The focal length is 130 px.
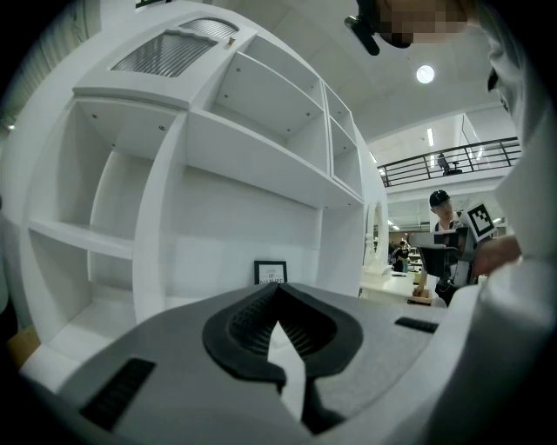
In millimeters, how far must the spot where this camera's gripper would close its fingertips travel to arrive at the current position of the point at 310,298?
33

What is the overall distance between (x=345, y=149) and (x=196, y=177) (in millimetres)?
725

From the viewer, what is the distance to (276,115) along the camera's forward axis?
470 mm

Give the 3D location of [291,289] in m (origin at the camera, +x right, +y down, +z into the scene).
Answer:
(0.012, 0.054, 0.096)

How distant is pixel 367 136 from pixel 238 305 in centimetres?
549.8

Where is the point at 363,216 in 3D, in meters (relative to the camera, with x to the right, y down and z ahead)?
(0.400, -0.018, 0.542)

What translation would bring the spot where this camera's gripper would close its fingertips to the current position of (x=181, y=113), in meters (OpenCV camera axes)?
(-0.174, -0.242, 0.050)

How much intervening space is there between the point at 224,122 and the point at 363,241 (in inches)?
25.57

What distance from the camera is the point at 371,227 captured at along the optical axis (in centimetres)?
112.4

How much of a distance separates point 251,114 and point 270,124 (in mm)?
100

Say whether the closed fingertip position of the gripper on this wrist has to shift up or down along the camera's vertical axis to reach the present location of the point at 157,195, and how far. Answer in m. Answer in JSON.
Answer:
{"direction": "up", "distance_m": 0.094}

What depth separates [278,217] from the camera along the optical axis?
58.8 centimetres

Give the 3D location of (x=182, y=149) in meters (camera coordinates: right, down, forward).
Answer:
(-0.207, -0.157, 0.233)

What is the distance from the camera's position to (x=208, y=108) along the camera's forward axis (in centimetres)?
32.8

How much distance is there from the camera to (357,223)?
0.563 meters

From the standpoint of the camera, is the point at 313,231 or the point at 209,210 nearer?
the point at 209,210

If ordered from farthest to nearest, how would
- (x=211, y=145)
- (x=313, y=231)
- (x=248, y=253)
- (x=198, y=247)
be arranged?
1. (x=313, y=231)
2. (x=248, y=253)
3. (x=198, y=247)
4. (x=211, y=145)

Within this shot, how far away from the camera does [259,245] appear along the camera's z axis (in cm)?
52.8

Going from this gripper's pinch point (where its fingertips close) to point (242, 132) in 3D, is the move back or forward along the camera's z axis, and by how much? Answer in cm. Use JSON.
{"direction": "forward", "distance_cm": 11.6}

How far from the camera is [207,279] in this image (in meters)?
0.403

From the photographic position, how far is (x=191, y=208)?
0.389m

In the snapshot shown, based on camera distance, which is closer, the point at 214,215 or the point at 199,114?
the point at 199,114

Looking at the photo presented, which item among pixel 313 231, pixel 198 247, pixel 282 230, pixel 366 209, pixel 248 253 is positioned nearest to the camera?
pixel 198 247

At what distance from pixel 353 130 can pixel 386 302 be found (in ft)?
3.942

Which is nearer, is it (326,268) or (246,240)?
(246,240)

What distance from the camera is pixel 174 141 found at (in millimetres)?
168

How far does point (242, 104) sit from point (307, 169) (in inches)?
16.06
